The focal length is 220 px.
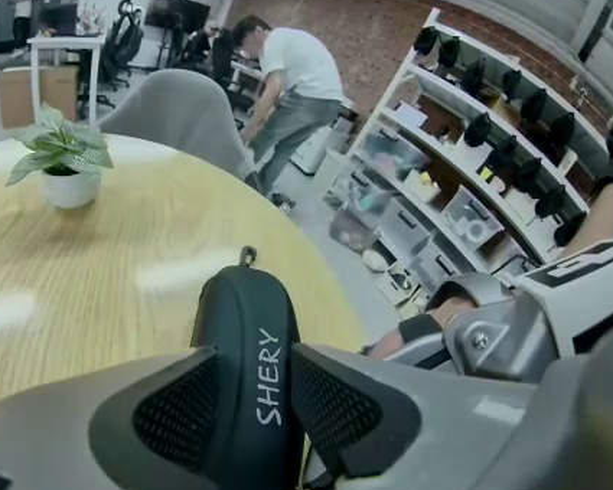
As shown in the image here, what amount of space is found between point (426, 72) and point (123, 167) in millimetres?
2165

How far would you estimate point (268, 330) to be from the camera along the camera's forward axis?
0.428 feet

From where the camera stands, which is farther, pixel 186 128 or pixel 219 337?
pixel 186 128

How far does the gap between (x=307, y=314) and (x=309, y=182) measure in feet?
8.131

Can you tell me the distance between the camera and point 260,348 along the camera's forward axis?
11.9 cm

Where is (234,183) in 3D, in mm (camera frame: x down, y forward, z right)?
(-95, 311, -108)

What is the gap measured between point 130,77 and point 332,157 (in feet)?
13.034

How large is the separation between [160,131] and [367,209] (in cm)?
175.9

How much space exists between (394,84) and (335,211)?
4.380 feet

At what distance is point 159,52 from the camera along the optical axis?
294.7 cm

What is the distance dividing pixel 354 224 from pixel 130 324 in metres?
1.911

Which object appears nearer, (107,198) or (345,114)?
(107,198)

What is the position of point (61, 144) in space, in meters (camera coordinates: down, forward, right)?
(-0.083, 0.096, -0.193)

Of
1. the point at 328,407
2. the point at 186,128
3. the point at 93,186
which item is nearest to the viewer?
the point at 328,407

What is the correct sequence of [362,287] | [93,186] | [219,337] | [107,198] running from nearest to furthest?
[219,337], [93,186], [107,198], [362,287]

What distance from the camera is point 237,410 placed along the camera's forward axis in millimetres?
99

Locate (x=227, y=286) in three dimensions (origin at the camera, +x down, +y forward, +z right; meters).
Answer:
(0.027, 0.131, -0.050)

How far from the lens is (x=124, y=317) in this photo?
0.397ft

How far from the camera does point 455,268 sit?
1.730 meters

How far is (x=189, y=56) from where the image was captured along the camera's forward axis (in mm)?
2229

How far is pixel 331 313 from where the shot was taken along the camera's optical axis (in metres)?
0.242

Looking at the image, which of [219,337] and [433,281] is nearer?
[219,337]

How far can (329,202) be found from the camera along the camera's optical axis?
2416 mm
